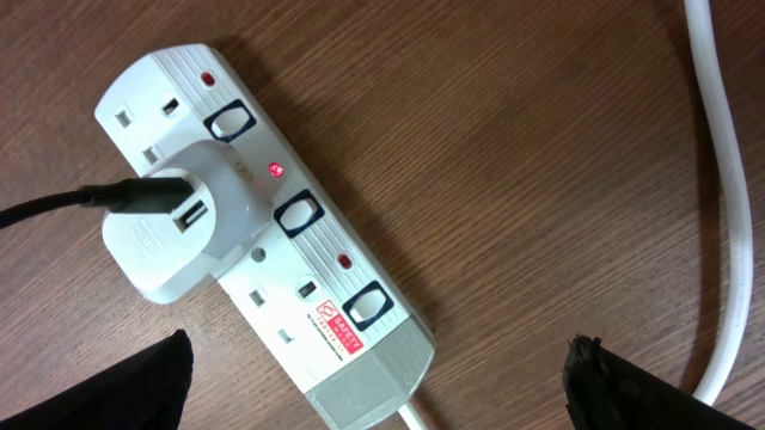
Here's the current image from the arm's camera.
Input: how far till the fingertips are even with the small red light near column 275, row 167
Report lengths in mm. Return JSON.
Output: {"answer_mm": 104}
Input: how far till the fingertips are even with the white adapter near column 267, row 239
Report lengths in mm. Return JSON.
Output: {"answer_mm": 89}
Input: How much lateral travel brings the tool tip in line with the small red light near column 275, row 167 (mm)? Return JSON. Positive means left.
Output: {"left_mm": 50}
